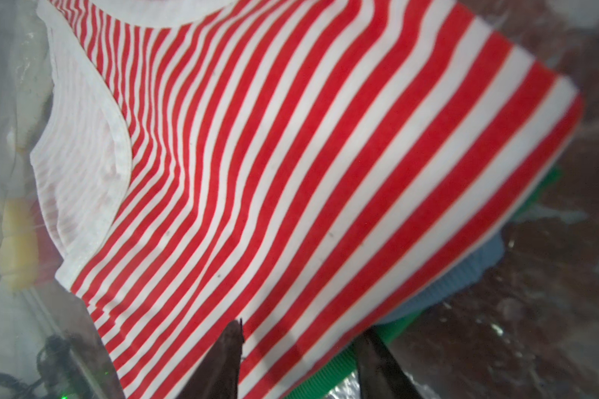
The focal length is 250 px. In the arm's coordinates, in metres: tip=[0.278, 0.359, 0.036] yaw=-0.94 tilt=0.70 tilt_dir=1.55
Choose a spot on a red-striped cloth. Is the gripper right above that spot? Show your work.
Red-striped cloth: pixel (302, 131)
Spot straight below the gripper: (297, 331)
Error right in the picture ~ 0.007 m
Error up in the picture ~ 0.068 m
Picture right, in the arm's axes = (cos(yaw), sin(yaw)) = (cos(-0.94), sin(-0.94)) = (0.590, -0.808)
Picture up, in the arm's axes = (-sin(yaw), cos(yaw)) = (0.808, 0.590)
Move = error right * picture right + error up * picture up = 0.007 * (0.590, -0.808) + 0.068 * (0.808, 0.590) = (0.059, 0.034) m
Target = tip + move = (0.278, 0.359) + (0.059, 0.034) = (0.337, 0.393) m
Distance to move = sqrt(0.059**2 + 0.034**2) = 0.068 m
Lined up (within 0.02 m)? 0.068 >= 0.02, so no
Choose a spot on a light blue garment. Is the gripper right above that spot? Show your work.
Light blue garment: pixel (465, 273)
Spot straight below the gripper: (297, 331)
Error right in the picture ~ 0.052 m
Error up in the picture ~ 0.032 m
Picture right, in the arm's axes = (cos(yaw), sin(yaw)) = (cos(-0.94), sin(-0.94)) = (0.590, -0.808)
Picture up, in the arm's axes = (-sin(yaw), cos(yaw)) = (0.808, 0.590)
Move = error right * picture right + error up * picture up = 0.052 * (0.590, -0.808) + 0.032 * (0.808, 0.590) = (0.057, -0.023) m
Target = tip + move = (0.278, 0.359) + (0.057, -0.023) = (0.335, 0.336) m
Distance to move = sqrt(0.057**2 + (-0.023)**2) = 0.061 m
Lined up (within 0.02 m)? 0.061 >= 0.02, so no
